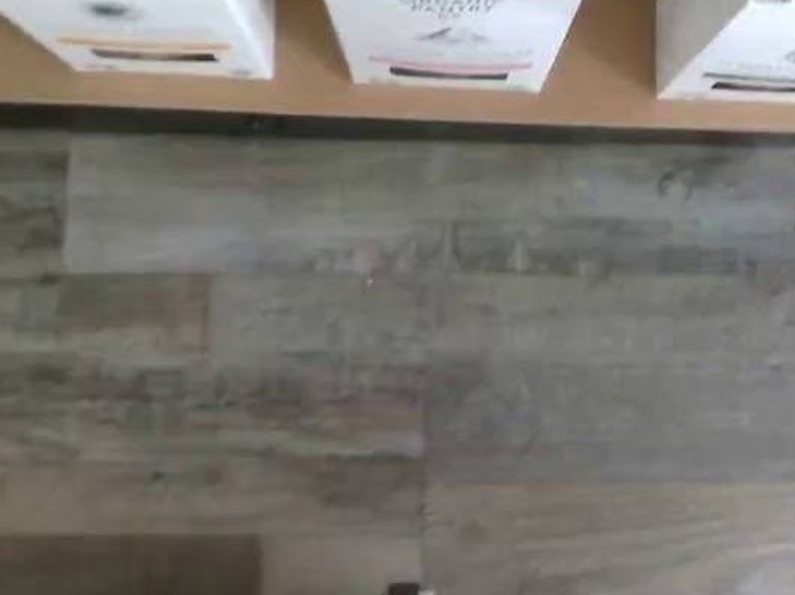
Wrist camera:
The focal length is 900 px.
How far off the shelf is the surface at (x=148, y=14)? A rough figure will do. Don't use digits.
Eleven centimetres.
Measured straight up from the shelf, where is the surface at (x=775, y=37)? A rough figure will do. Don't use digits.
Fourteen centimetres.
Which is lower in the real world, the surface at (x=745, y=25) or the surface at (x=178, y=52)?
The surface at (x=178, y=52).
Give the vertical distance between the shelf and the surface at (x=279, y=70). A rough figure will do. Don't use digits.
Zero centimetres.
